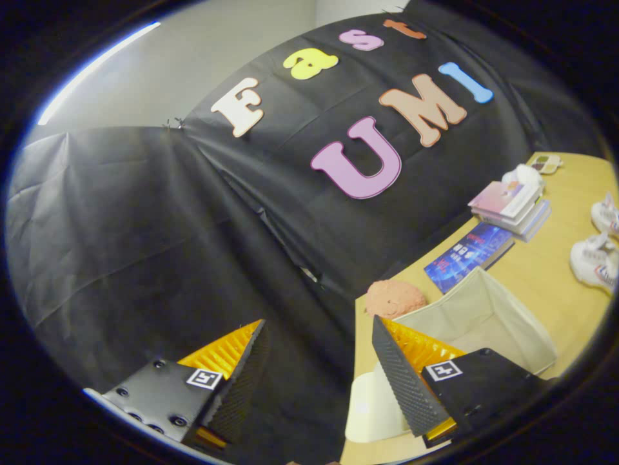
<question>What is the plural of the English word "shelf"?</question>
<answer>Shelves</answer>
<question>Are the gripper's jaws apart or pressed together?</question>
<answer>The gripper's jaws are apart.</answer>
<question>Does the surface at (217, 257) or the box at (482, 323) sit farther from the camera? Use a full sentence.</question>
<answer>Comparing how far the surface at (217, 257) and the box at (482, 323) are from the camera, the farther is the surface at (217, 257).</answer>
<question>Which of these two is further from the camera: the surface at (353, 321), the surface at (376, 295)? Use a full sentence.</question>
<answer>Between the surface at (353, 321) and the surface at (376, 295), the object deeper in the scene is the surface at (353, 321).</answer>
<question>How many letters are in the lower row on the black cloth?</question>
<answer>Three</answer>
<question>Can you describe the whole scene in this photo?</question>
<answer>A wide-angle view shows a gripper with black and yellow jaws in front of black cloth decorated with colourful letters. To the right is a light wooden table holding books, a pale bin, a round pinkish object and white shoes.</answer>
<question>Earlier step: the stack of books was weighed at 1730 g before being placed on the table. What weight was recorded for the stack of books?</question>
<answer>The stack of books was recorded at 1730 g.</answer>
